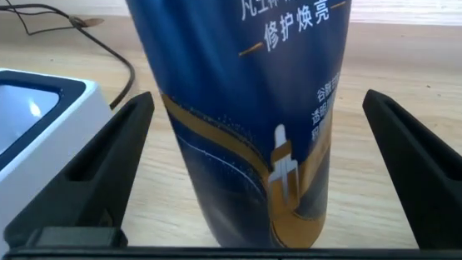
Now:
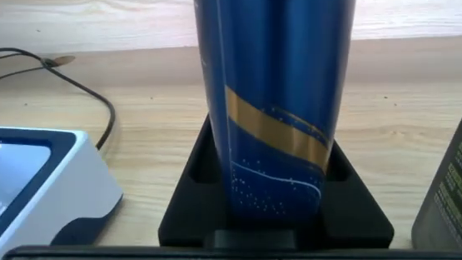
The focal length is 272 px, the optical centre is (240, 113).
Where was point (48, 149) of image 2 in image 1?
[57, 96]
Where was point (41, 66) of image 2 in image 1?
[71, 25]
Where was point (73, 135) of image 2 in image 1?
[83, 84]
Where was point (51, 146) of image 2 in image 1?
[60, 93]
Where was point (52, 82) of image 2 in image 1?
[79, 42]
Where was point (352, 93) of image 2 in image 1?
[389, 79]
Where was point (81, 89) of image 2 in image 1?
[106, 51]
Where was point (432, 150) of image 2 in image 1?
out of view
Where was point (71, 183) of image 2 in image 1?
[75, 133]
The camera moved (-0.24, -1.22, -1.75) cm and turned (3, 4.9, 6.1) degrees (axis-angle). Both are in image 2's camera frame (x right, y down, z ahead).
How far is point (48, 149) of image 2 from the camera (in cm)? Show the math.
In image 1: (57, 96)
Lens distortion: small
Without the rotation = (57, 96) rotated by (-3, -4.9, -6.1) degrees = (21, 132)
Disparity in x = 21 − 48 = -27 px
Pixels from centre = 21 − 240 = -219 px
Depth = (focal length × move right − pixels from centre × move ahead) / disparity = (272 × (-0.24) − (-219) × (-1.75)) / (-27) = (-65.28 − 383.25) / (-27) = -448.53 / (-27) = 16.6 cm
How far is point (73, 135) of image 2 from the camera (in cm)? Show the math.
In image 1: (83, 84)
Lens distortion: small
Without the rotation = (83, 84) rotated by (-3, -4.9, -6.1) degrees = (49, 116)
Disparity in x = 49 − 73 = -24 px
Pixels from centre = 49 − 240 = -191 px
Depth = (focal length × move right − pixels from centre × move ahead) / disparity = (272 × (-0.24) − (-191) × (-1.75)) / (-24) = (-65.28 − 334.25) / (-24) = -399.53 / (-24) = 16.6 cm
